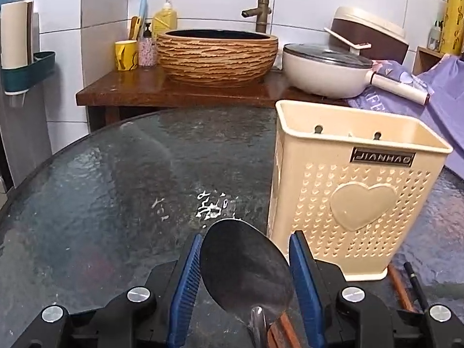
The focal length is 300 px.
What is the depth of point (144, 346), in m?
0.062
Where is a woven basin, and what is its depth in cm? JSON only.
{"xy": [195, 56], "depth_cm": 74.8}
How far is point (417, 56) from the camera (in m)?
1.154
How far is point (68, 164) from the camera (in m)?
0.414
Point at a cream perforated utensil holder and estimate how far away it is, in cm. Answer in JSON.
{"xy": [354, 176], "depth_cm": 20.9}
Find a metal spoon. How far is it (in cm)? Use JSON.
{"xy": [246, 275], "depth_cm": 11.7}
